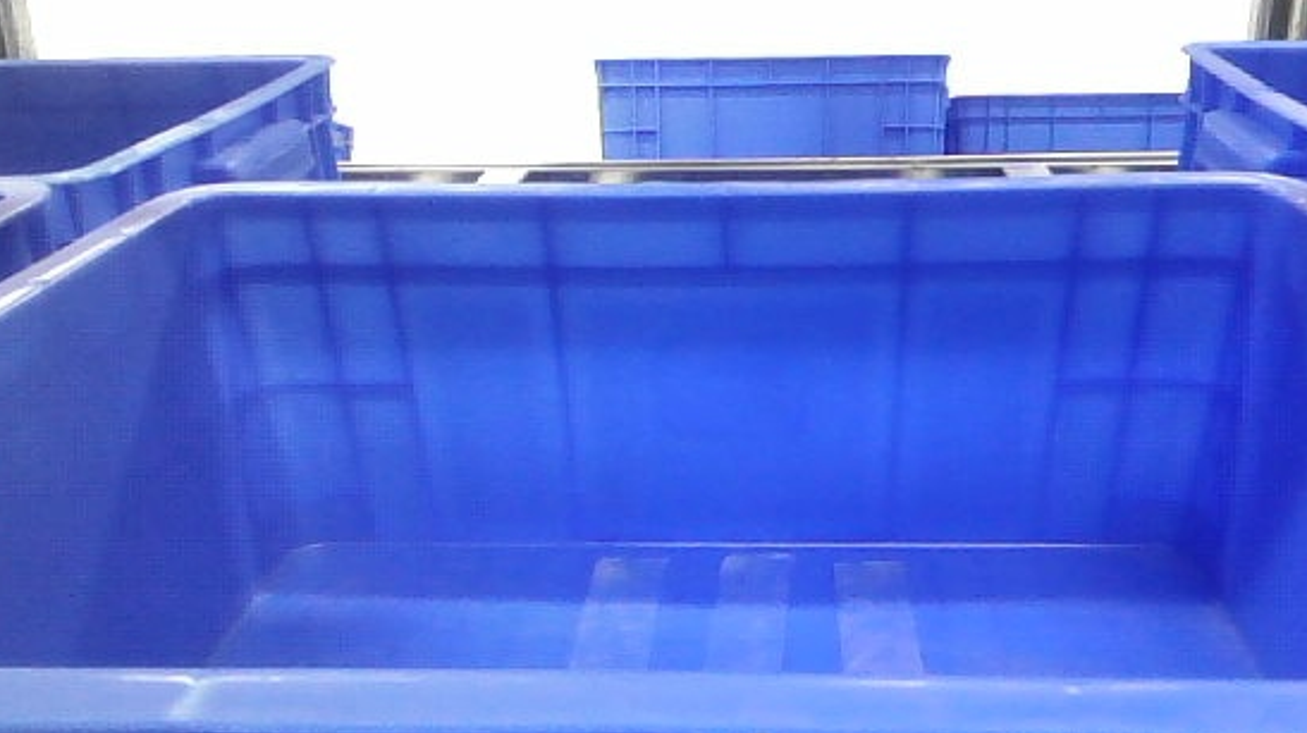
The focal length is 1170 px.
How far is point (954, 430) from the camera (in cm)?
49.1
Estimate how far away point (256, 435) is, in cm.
49.4
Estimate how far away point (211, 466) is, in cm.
46.3
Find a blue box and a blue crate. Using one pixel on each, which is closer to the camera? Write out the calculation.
Blue box: pixel (990, 125), depth ≈ 176.6 cm
Blue crate: pixel (847, 103), depth ≈ 144.9 cm
Compare the depths: 144.9 < 176.6
Closer to the camera: blue crate
